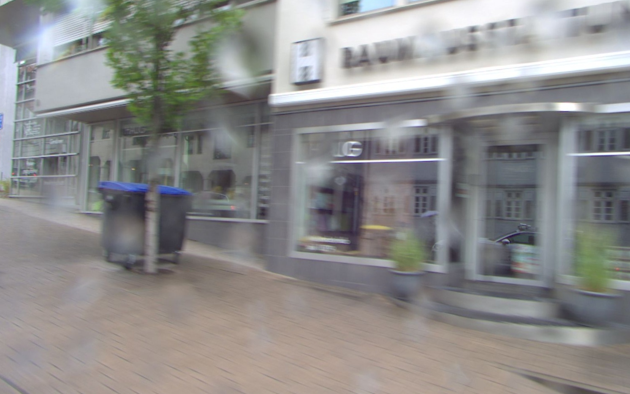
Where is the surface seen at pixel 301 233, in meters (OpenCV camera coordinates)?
(-0.23, 0.63, 7.55)

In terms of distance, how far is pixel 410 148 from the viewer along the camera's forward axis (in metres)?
7.22

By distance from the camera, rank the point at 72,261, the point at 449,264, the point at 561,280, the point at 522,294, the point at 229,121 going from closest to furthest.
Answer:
the point at 561,280
the point at 522,294
the point at 449,264
the point at 72,261
the point at 229,121

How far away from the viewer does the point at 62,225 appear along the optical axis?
1143cm

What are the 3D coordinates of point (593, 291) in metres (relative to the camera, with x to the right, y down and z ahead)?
(3.11, 1.01, 4.37)

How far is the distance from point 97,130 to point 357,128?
1039cm

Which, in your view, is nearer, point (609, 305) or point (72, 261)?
point (609, 305)

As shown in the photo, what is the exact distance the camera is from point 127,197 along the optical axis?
22.4 feet

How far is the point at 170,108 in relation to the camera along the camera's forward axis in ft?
22.9

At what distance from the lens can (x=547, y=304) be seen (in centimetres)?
587

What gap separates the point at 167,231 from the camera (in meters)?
7.23

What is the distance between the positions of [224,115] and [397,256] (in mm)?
6612

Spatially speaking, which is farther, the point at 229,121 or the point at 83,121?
the point at 83,121

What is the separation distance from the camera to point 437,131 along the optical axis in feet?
20.4

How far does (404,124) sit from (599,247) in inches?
121

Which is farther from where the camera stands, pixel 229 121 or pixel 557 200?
pixel 229 121

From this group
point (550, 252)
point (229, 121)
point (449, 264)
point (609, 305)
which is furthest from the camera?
point (229, 121)

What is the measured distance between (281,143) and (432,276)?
3495mm

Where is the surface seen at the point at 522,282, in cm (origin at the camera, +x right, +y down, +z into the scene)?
(319, 126, 613)

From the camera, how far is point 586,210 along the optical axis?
620 cm

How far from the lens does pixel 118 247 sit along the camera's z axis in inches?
273

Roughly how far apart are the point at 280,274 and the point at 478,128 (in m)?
4.01

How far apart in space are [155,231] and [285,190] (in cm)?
220
